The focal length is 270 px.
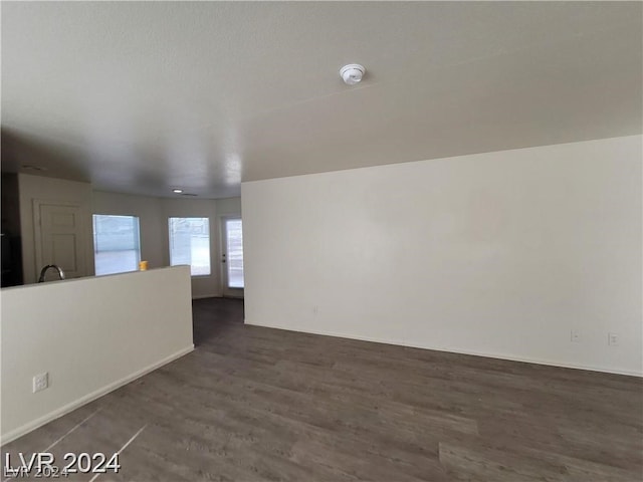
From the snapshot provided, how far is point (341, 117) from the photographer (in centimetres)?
205

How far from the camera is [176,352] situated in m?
3.30

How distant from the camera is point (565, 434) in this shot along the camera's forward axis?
194cm

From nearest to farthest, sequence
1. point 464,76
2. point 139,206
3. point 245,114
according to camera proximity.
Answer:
point 464,76, point 245,114, point 139,206

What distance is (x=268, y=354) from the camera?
3.34m

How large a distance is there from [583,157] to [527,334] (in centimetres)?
198

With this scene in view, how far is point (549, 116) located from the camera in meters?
2.11

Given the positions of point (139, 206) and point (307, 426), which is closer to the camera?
point (307, 426)

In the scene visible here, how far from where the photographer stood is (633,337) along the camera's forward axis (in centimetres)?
268

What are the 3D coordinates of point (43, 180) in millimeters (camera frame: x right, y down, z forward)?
(-3886, -850, 3754)

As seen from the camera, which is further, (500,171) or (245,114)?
(500,171)

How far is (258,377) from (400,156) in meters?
2.93

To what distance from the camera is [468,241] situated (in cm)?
324

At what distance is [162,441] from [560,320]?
12.8 feet

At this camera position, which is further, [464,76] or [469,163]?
[469,163]

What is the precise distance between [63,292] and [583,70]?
13.1 feet

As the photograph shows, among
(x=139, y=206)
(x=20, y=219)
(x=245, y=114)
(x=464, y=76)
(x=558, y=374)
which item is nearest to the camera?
(x=464, y=76)

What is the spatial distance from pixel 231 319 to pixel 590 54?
5.14 meters

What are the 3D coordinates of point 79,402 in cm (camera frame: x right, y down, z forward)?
(-212, 141, 235)

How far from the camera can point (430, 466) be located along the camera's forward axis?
1.69 metres

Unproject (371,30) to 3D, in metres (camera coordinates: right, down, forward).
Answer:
(0.22, -0.92, 1.17)

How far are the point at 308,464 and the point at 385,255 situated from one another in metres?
2.48

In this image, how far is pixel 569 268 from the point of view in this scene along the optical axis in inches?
113
